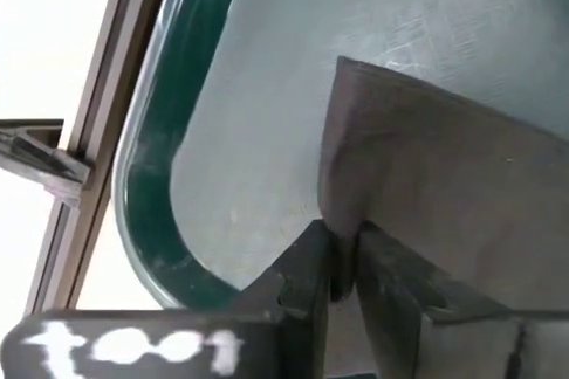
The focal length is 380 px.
In the left-right direction, the black napkin at [484, 205] is displaced from the claw by 0.054 m right.
Projected onto the approach axis, the distance from the fingertips to the black napkin at [484, 205] comes to 0.031 m.
